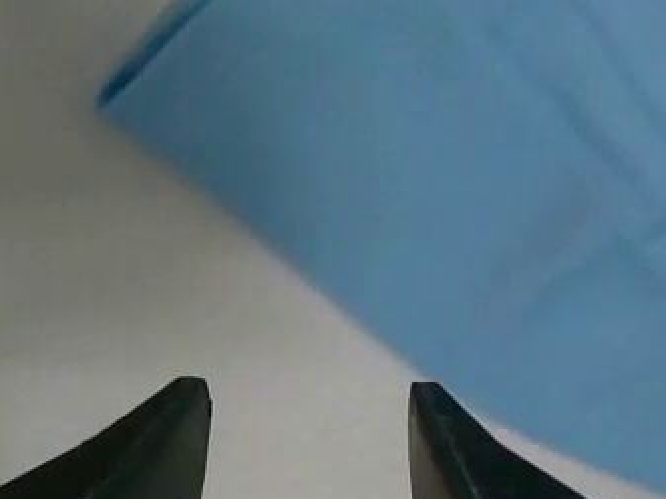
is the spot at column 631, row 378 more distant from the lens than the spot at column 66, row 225 Yes
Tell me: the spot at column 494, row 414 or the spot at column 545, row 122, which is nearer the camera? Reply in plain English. Of the two, the spot at column 494, row 414 and the spot at column 545, row 122, the one nearest the camera is the spot at column 545, row 122.
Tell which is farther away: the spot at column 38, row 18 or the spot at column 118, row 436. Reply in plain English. Of the two, the spot at column 38, row 18 and the spot at column 118, row 436, the farther is the spot at column 38, row 18.
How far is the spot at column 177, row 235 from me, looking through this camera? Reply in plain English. Seen from the camera, the spot at column 177, row 235 lies at a depth of 0.21 metres.
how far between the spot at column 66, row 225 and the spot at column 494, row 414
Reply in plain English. The 3D distance between the spot at column 66, row 225 and the spot at column 494, row 414 comes to 0.17 metres.
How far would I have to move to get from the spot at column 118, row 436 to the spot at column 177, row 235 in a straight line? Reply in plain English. The real-world distance between the spot at column 118, row 436 and the spot at column 177, row 235 is approximately 0.10 metres.
